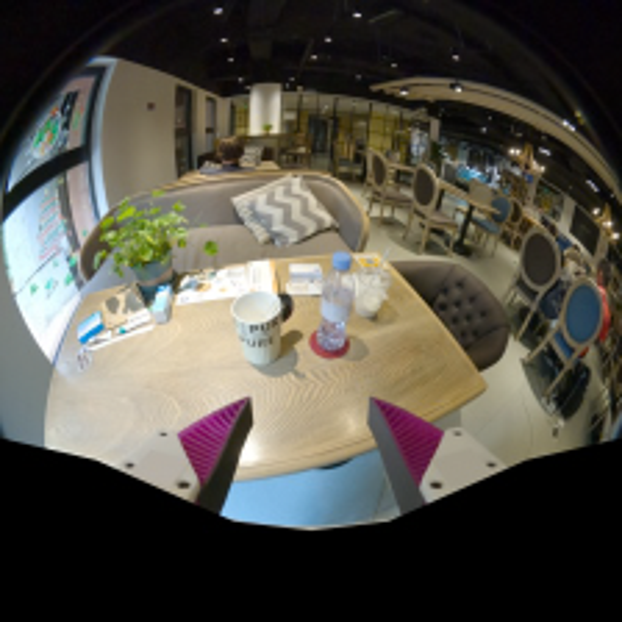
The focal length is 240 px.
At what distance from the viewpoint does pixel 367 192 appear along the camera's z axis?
452.9 centimetres

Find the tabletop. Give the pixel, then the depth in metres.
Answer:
[167, 390], 0.410 metres

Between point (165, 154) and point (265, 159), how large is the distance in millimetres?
1821

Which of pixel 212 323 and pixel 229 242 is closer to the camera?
pixel 212 323

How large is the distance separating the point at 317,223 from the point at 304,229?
0.313ft

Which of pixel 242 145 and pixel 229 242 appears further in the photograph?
pixel 242 145

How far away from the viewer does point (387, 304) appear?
660 mm

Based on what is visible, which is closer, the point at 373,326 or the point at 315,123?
the point at 373,326

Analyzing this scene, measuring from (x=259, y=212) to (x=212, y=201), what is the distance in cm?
39.7

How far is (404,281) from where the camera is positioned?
0.753m

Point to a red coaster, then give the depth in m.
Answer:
(331, 354), 0.517 m

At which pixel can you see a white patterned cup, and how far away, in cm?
(259, 331), 40.7 cm

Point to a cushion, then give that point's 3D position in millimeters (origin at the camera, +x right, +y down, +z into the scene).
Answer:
[284, 209], at (-161, -575, 1308)

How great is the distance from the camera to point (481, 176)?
14.902ft

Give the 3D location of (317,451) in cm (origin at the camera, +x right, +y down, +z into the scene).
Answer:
(0.9, 23.8, 35.8)

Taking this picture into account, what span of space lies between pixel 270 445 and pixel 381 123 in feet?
23.067

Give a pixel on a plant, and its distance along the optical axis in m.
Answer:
(140, 240), 0.487 m

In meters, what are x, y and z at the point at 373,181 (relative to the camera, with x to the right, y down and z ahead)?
(0.822, -1.726, 2.882)

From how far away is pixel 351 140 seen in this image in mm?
5065

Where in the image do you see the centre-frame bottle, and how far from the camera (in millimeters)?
[337, 306], 421 millimeters

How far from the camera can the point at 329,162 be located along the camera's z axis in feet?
17.769

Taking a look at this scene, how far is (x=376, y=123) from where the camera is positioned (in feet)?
15.625

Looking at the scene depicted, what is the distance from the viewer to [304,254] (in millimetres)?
1280
